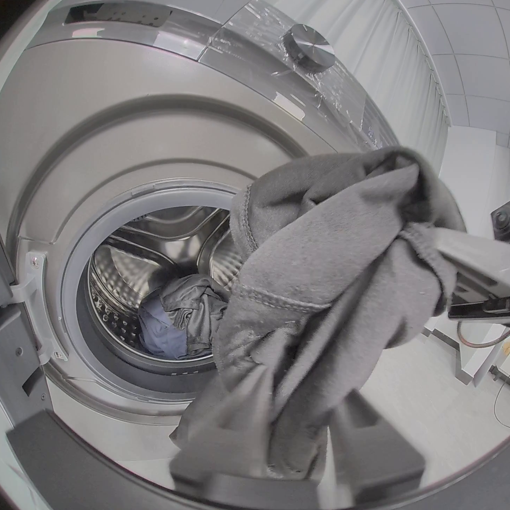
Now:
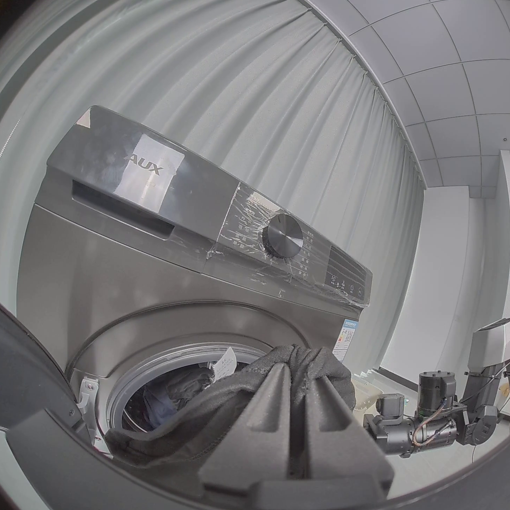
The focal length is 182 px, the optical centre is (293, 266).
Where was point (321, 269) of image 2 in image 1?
[357, 111]
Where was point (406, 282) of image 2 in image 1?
hidden
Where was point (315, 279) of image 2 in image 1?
[350, 117]
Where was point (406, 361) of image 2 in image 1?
hidden
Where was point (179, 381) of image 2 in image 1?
[175, 290]
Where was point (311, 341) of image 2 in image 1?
hidden
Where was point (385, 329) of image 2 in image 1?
hidden
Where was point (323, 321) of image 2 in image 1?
hidden
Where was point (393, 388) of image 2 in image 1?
hidden
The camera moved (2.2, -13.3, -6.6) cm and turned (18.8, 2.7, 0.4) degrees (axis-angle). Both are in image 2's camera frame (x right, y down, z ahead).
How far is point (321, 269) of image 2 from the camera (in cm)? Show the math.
Match in image 1: (357, 111)
Lens distortion: too large to triangulate
Depth by eye ≈ 30.2 cm
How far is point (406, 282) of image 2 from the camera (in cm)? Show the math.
Match in image 1: hidden, so can't triangulate
Depth by eye ≈ 222.0 cm
